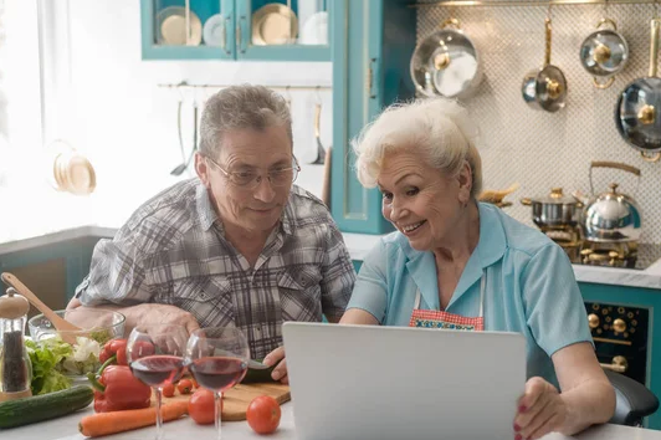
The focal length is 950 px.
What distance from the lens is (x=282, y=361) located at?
187 centimetres

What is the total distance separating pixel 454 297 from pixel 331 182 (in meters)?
1.76

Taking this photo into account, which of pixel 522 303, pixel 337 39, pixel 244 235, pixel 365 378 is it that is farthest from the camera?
pixel 337 39

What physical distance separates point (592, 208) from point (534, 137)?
0.47 metres

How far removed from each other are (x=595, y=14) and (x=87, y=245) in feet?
7.29

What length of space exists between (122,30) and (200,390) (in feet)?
10.5

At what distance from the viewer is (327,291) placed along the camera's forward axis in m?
2.47

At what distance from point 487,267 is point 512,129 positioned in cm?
183

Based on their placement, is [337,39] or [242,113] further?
[337,39]

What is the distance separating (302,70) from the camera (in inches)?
159

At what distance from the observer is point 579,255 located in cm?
321

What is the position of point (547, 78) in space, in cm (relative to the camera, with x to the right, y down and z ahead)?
(81, -53, 358)

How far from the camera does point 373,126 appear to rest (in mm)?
2029

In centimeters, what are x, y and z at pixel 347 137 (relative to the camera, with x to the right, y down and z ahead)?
(6, -31, 363)

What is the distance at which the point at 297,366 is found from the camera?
1.48m

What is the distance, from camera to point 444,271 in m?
2.08

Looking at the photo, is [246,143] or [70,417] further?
[246,143]

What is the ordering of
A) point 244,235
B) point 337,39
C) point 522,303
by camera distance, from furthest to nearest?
point 337,39
point 244,235
point 522,303

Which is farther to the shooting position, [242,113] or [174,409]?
[242,113]

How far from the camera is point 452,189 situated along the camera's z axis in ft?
6.60

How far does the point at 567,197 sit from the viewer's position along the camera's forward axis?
3.41 metres

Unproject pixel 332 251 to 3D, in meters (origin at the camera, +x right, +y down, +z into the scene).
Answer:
(0.00, 0.08, 2.47)

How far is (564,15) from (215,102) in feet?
6.07
